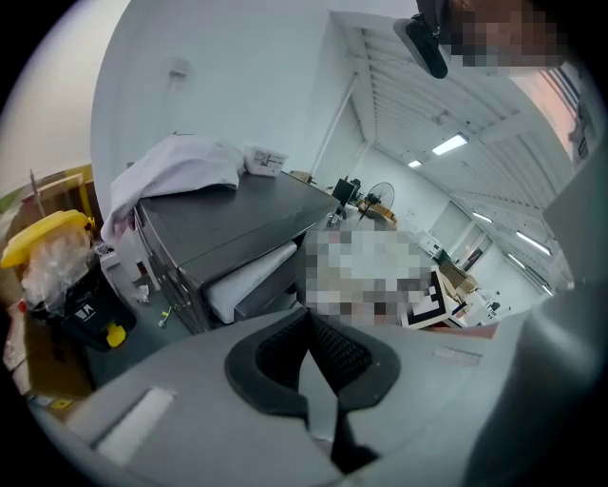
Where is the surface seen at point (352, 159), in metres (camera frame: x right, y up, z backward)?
(1.581, 2.764, -4.397)

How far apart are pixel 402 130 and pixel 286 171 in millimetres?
3505

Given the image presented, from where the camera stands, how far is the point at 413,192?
4.592m

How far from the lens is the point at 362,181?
5.126m

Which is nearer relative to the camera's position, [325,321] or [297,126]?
[325,321]

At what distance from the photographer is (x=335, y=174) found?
377.6 centimetres

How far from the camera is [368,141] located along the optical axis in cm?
448.6

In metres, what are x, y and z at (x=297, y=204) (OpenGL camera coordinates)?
(-0.023, 0.095, -0.368)

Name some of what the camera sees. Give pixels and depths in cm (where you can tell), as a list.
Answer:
- drawer (252, 282): 17.7 cm
- yellow-lidded container (43, 239)
- black bin (82, 309)
- white cloth (175, 170)

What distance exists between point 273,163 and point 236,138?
675 millimetres

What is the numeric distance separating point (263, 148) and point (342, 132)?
308.3 centimetres

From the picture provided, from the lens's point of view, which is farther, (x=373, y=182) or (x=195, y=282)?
(x=373, y=182)

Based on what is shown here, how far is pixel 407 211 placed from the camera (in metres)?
4.916

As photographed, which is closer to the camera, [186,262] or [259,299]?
[186,262]

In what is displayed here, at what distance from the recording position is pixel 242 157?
388mm

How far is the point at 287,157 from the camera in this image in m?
0.474

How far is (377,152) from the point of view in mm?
4590

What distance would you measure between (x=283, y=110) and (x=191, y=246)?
1370 millimetres
